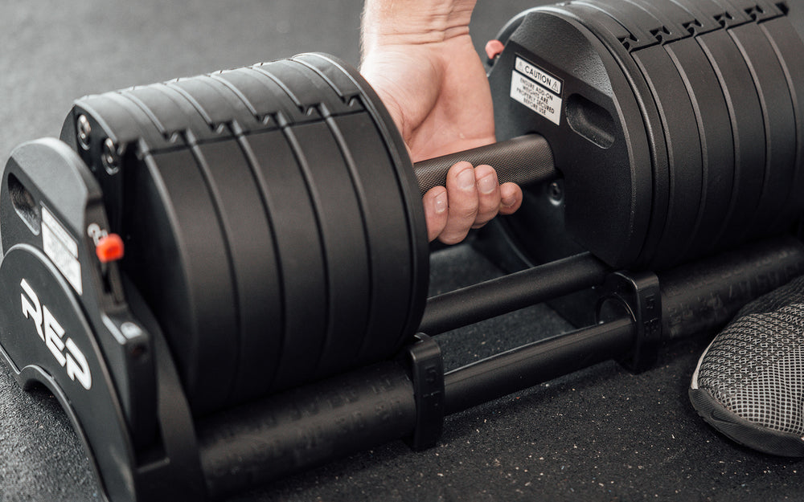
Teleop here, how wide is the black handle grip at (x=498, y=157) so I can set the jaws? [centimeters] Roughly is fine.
3
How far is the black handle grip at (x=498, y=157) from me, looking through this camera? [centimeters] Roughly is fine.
93
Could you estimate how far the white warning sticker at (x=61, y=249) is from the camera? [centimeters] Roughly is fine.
76
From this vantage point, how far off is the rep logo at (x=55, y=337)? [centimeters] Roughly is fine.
81
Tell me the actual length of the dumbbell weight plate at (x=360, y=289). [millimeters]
185
